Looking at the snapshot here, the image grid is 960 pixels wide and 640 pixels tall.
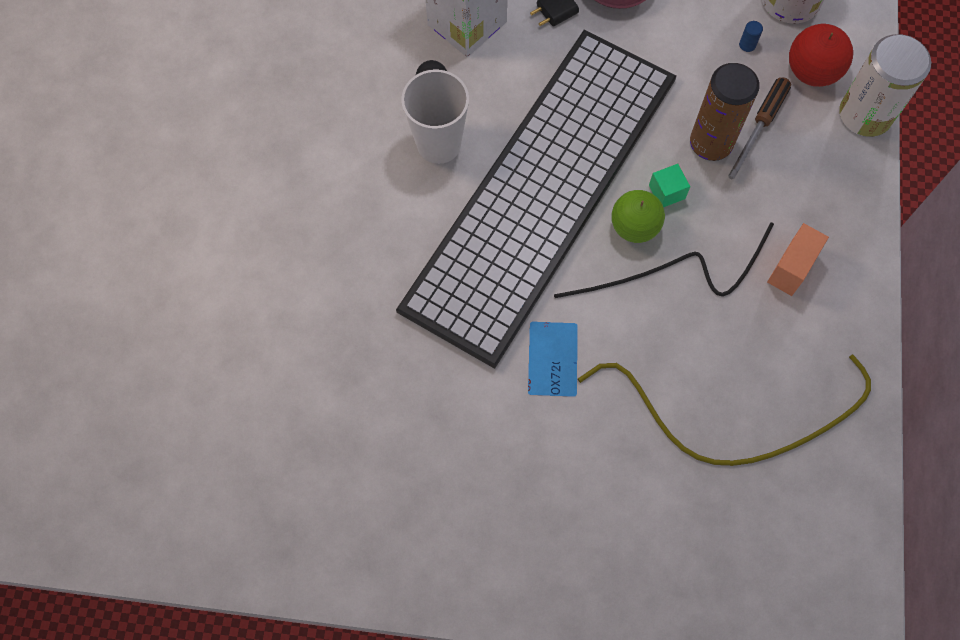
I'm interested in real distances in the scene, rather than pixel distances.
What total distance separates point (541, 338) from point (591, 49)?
376 millimetres

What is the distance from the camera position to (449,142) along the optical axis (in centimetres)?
121.5

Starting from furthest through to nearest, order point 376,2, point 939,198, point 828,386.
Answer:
point 939,198, point 376,2, point 828,386

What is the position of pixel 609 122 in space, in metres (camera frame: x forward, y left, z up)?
(1.269, -0.155, 0.237)

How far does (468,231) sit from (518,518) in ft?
1.09

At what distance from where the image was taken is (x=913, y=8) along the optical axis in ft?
7.97

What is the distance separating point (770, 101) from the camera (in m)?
1.27

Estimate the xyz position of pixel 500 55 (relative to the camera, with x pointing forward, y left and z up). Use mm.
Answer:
(1319, -26, 330)

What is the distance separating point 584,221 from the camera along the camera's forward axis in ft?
4.03

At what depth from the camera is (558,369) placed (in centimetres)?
117.9

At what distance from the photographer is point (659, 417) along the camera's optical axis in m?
1.16

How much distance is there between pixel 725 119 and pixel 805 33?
0.19 metres

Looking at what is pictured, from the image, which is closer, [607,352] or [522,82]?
[607,352]

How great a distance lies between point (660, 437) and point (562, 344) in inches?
5.86

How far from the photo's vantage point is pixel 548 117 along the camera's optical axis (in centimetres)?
127.1

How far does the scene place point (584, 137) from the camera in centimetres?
126.0

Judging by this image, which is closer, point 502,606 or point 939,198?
point 502,606
